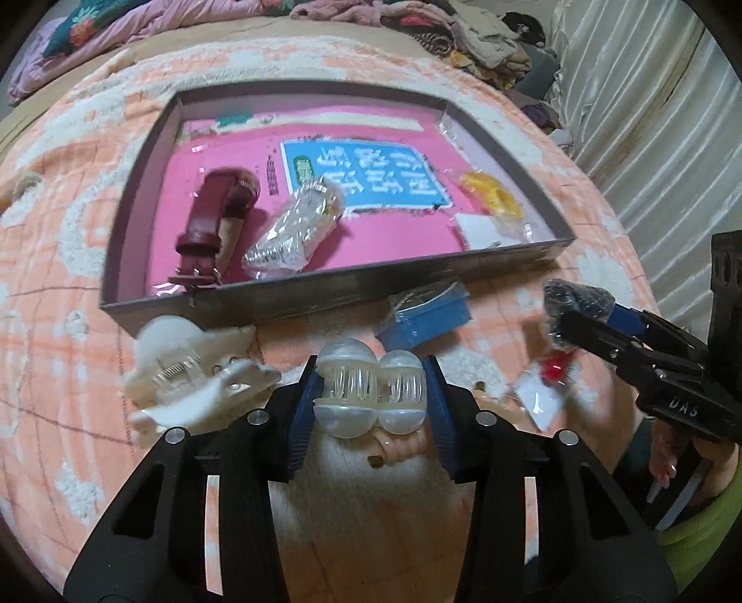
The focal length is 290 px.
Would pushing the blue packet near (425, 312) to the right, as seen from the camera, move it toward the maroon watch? no
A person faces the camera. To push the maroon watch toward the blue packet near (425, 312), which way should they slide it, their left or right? left
